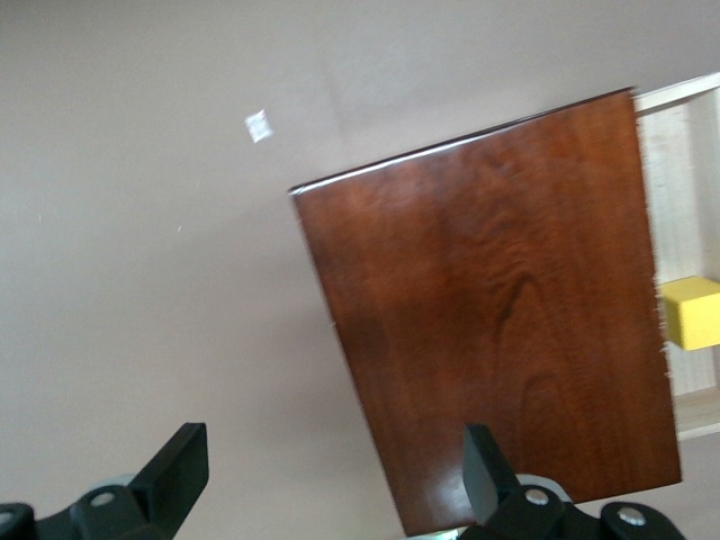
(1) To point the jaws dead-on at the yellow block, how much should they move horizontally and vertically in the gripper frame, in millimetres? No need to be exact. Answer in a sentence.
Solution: Move 302 mm to the right and 22 mm up to align with the yellow block.
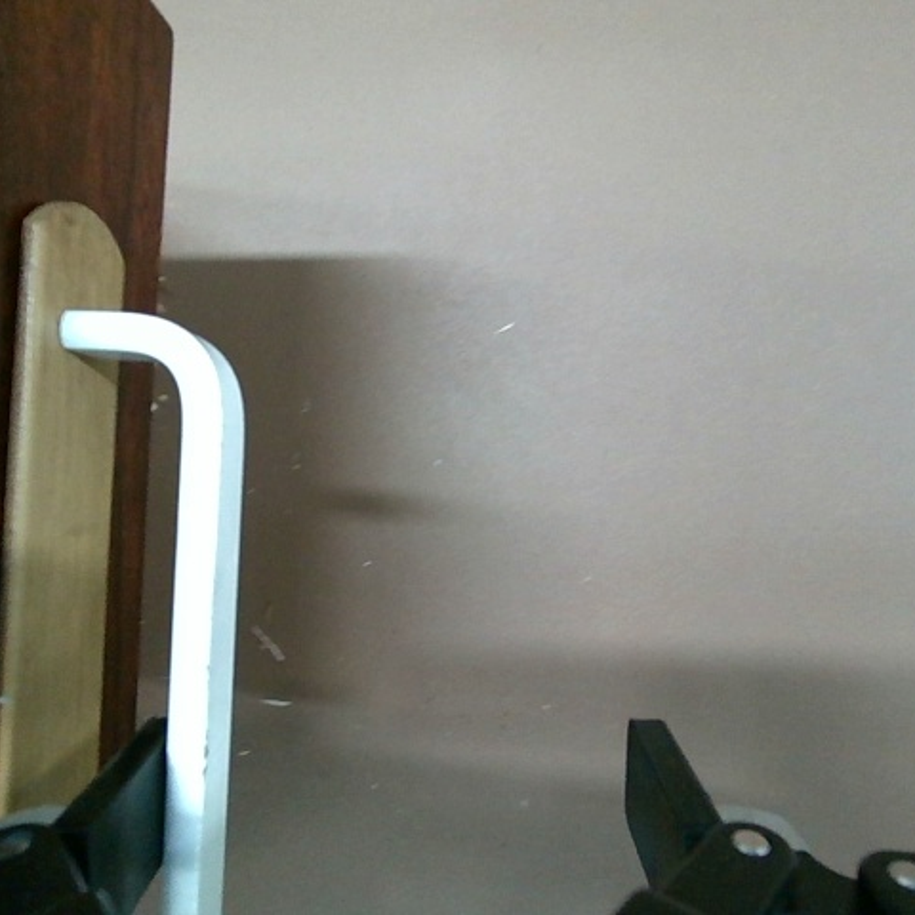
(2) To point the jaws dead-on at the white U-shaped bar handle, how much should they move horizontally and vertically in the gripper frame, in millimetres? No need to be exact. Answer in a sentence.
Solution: Move 56 mm to the left and 89 mm up to align with the white U-shaped bar handle.
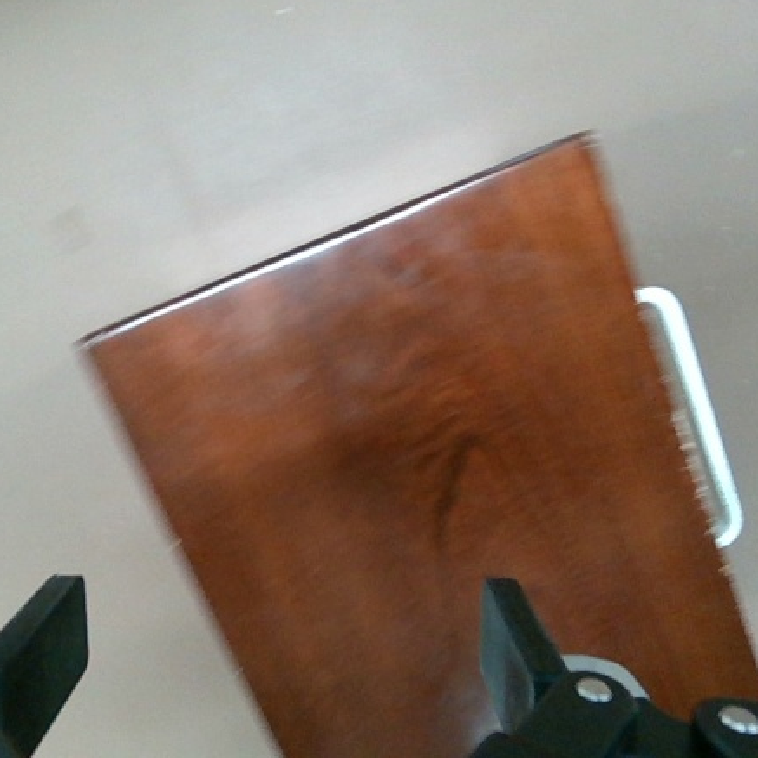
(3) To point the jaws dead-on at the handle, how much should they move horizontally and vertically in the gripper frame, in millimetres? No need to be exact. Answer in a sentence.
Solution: Move 203 mm to the right and 55 mm up to align with the handle.
